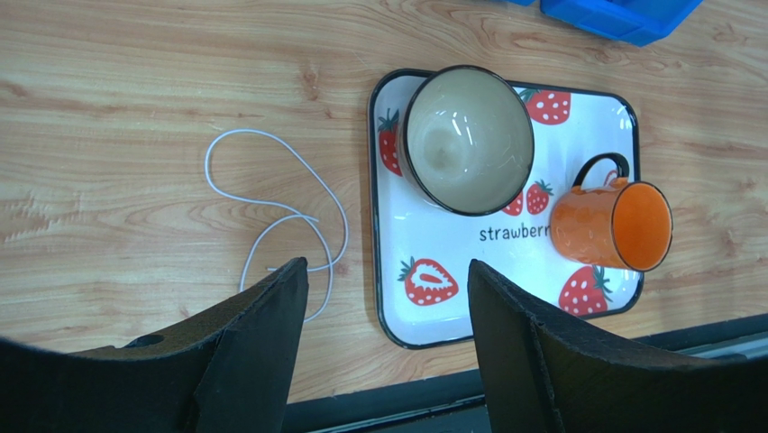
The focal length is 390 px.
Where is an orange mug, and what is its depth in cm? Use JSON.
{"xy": [611, 220], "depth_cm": 36.5}
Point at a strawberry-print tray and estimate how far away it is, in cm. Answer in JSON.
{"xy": [430, 239], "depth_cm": 39.0}
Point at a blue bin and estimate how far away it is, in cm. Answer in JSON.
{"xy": [635, 22], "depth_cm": 43.1}
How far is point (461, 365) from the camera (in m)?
0.405
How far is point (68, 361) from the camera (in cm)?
4.1
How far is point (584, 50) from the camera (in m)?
0.475
